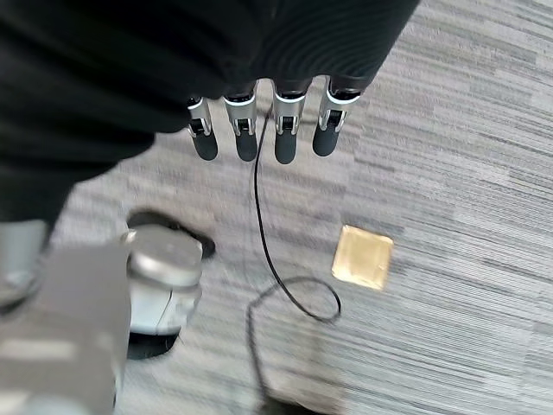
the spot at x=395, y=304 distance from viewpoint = 56cm
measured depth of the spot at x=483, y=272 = 57cm
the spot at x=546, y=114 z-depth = 58cm
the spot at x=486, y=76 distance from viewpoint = 58cm
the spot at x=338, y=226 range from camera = 56cm
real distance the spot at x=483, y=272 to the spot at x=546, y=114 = 37cm
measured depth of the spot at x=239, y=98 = 13cm
